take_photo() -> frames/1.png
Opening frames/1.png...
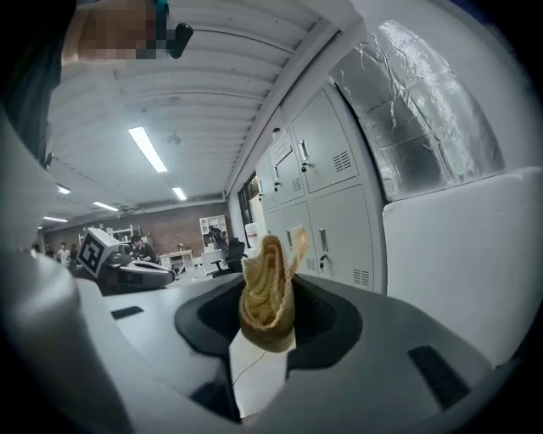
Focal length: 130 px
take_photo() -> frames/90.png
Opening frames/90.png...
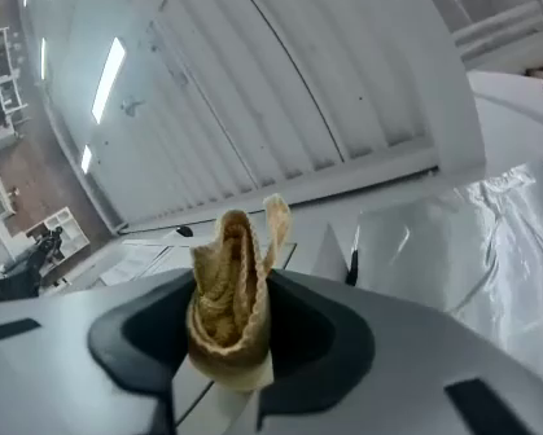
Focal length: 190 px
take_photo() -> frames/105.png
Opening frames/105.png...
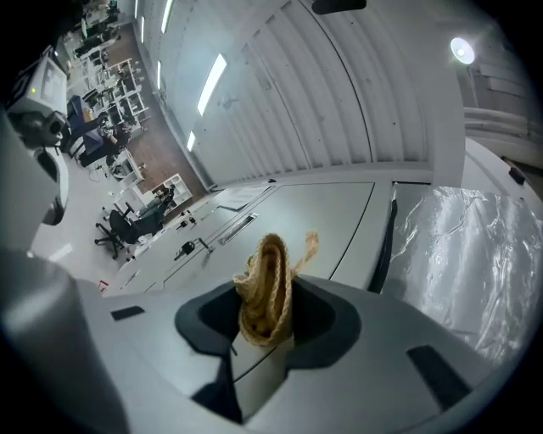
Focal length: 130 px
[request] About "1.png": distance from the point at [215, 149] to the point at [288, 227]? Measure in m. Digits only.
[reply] 2.40
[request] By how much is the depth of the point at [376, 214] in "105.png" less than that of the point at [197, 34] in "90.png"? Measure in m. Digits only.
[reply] 0.81
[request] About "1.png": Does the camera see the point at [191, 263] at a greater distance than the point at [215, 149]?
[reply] yes
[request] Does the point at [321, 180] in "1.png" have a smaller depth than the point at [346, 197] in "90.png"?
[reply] yes
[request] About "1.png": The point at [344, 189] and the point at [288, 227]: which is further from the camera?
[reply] point at [288, 227]
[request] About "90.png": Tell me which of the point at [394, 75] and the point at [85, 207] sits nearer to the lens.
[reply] point at [394, 75]
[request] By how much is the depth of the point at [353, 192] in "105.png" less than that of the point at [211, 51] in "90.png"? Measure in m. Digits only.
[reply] 0.82
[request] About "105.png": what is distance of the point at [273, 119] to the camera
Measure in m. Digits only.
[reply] 1.42
